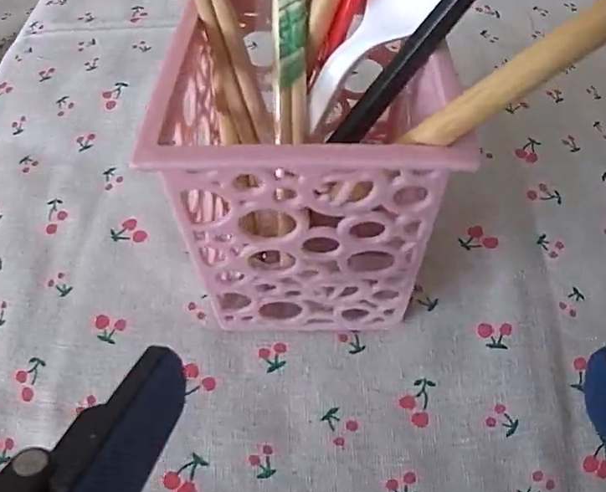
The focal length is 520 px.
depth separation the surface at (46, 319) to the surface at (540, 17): 10.7 cm
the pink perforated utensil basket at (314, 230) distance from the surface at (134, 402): 6.5 cm
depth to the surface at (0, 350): 18.5 cm
